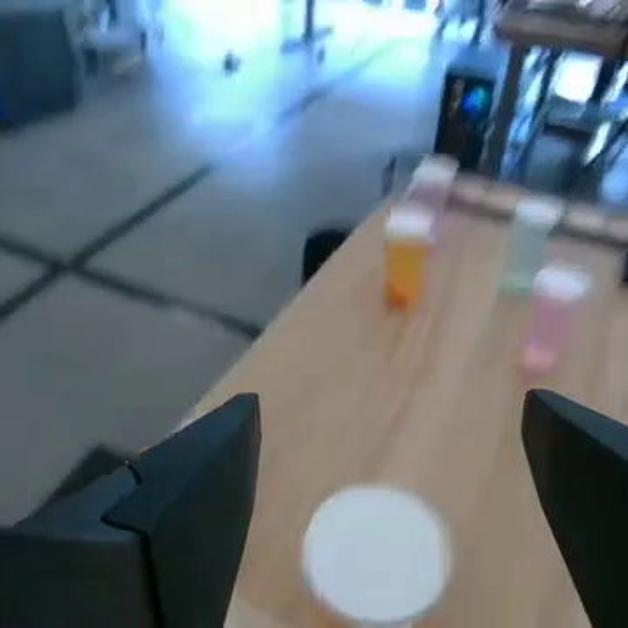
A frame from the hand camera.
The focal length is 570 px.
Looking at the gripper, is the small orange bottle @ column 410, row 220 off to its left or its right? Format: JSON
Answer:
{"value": "right"}
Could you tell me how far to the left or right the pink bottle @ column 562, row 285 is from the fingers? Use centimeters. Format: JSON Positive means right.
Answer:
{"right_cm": 10.6}
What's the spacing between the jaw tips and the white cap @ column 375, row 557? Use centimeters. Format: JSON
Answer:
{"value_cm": 14.7}
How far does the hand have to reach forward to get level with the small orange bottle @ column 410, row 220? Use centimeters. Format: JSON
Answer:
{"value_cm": 24.5}
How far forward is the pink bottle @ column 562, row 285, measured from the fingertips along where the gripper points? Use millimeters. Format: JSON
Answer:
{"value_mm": 189}
